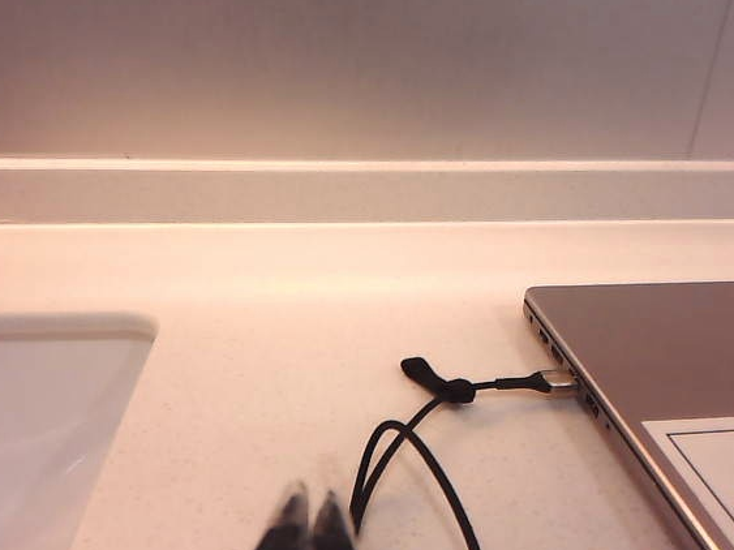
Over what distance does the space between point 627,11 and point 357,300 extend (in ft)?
1.064

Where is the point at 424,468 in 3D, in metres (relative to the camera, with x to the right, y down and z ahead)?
(0.025, 0.085, 0.260)

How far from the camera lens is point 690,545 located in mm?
221

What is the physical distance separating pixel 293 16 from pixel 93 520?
37.2cm

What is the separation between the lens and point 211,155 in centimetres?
49.8

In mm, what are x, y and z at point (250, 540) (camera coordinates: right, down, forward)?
(-44, 101, 225)

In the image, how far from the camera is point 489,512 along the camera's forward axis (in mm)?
240

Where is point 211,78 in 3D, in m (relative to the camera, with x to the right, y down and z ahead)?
(-0.122, -0.155, 0.470)

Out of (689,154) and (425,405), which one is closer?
(425,405)

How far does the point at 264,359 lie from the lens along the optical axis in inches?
13.10

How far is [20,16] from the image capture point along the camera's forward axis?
43.7cm

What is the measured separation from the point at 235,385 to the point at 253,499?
3.13 inches

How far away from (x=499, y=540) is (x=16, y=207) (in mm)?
452

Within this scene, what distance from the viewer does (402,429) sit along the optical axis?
28.2cm

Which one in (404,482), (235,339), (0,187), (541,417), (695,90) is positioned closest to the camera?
(404,482)

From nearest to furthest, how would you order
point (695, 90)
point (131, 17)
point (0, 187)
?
point (131, 17)
point (0, 187)
point (695, 90)

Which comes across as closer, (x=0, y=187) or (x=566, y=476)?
(x=566, y=476)

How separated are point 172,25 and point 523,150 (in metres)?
0.304

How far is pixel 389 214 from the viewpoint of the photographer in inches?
20.52

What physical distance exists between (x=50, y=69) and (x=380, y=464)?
1.298ft

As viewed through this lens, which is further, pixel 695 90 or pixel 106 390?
pixel 695 90

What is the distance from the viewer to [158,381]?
0.313 meters

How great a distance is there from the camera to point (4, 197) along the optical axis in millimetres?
481
